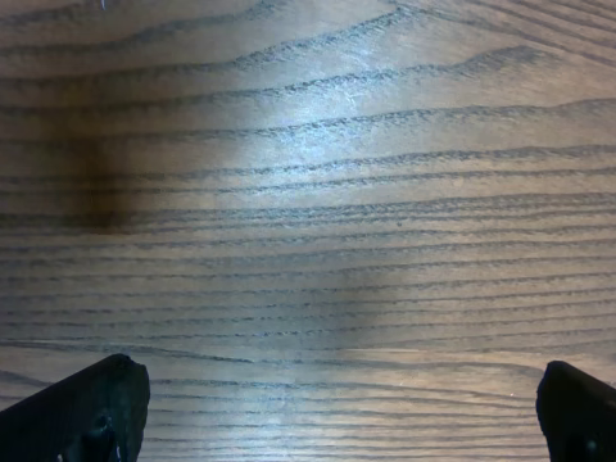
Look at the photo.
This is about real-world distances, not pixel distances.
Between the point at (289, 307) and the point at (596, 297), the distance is 13.8 centimeters.
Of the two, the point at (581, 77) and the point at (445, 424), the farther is the point at (445, 424).
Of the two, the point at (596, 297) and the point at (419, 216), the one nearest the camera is the point at (419, 216).
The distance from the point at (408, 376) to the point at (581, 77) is 13.4 centimeters.
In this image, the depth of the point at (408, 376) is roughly 16.5 centimeters.
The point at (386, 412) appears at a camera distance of 16.7 centimeters.
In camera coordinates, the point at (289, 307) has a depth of 14.8 centimeters.
